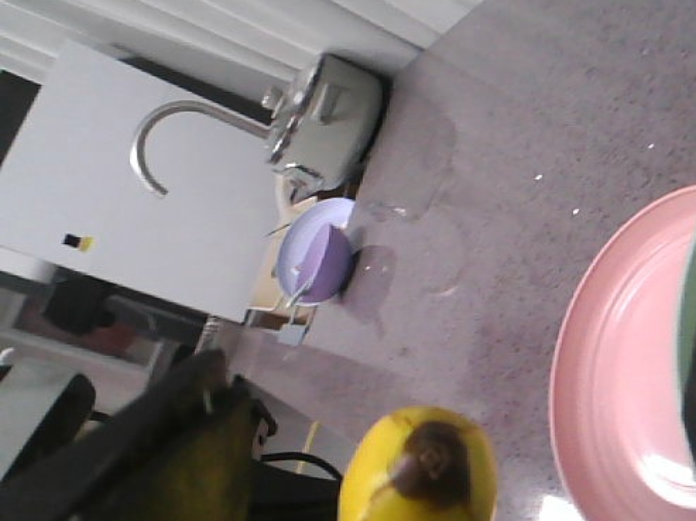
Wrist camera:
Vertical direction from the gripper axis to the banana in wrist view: Down
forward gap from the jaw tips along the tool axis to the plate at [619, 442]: 22.9 cm
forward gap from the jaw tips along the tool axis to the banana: 0.7 cm
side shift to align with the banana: Left 0.8 cm
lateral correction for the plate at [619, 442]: Right 9.3 cm
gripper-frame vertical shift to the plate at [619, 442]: Down 19.7 cm
